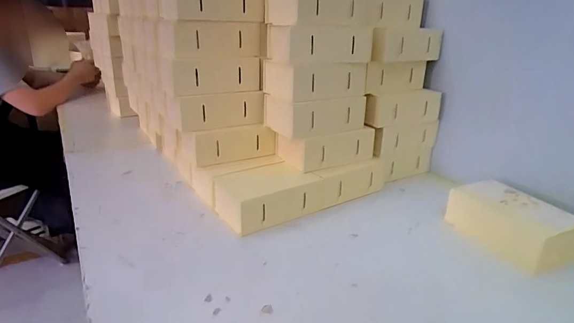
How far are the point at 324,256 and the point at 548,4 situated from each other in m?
0.530

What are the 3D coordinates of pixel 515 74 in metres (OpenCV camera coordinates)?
(0.423, -0.162, 0.685)

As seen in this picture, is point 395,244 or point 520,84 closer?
point 395,244

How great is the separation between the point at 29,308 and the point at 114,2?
1.148 metres

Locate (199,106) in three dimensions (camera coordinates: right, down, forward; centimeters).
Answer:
(-15.4, -9.7, 65.3)

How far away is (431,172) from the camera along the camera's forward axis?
0.814 metres

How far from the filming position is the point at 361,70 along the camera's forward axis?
0.676 meters

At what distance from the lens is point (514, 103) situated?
70.3cm

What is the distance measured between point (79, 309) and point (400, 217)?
133.8 cm

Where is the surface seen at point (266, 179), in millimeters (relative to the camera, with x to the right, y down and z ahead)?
(-35, 30, 626)

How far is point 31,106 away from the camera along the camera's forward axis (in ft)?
3.970

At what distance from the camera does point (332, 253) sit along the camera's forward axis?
527mm

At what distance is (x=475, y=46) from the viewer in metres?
0.724

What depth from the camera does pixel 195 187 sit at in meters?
0.715

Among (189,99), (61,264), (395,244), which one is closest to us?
(395,244)

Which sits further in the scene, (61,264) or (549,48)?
(61,264)

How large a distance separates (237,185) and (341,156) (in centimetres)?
20.9

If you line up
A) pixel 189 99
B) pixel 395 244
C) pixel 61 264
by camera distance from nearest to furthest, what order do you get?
1. pixel 395 244
2. pixel 189 99
3. pixel 61 264

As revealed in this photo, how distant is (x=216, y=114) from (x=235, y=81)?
70 mm

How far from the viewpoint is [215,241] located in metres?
0.551

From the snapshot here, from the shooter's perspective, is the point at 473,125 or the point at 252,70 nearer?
the point at 252,70

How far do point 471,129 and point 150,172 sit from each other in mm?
670

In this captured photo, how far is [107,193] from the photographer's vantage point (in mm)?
670
